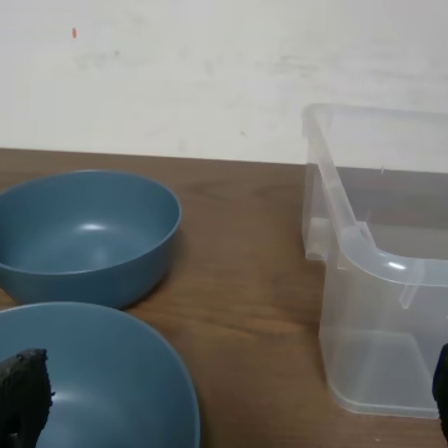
- How far forward until the jaws are level with the container @ (418, 174)? Give it in metres. A rough figure will do. Digits only.
= 0.35
- Quick one: lateral offset from the jaws to the container @ (418, 174)? Give it in metres. A rough figure will do. Digits only. Positive means left.
= -0.20
- The blue bowl @ (72, 234): nearer than 0.2 m to the end effector's fingertips?
= Nope.
